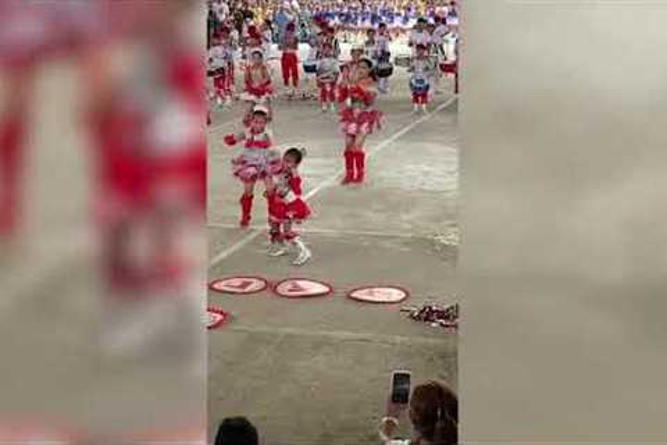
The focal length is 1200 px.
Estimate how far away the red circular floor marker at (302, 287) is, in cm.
627.7
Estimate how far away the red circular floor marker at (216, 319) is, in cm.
571.5
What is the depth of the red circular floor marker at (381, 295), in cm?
617.2
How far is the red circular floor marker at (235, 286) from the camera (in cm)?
634.4
